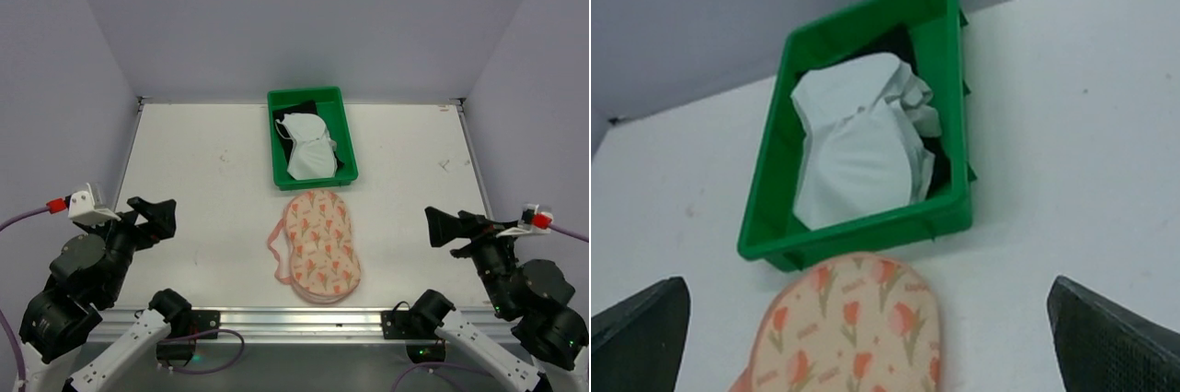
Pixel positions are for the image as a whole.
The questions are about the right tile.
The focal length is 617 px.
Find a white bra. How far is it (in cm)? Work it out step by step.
Location: (857, 155)
Endpoints: (803, 152), (937, 117)
Size in the image = sqrt((937 - 803)**2 + (152 - 117)**2) = 138 px
Actual size ~ 15.1 cm
Distance = focal length * actual size / size in the image = 617 * 15.1 / 138 = 67.5 cm
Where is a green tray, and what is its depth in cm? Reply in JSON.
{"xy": [857, 239], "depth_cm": 59.2}
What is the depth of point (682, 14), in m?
0.893
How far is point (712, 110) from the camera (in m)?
0.941
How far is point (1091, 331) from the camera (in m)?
0.120
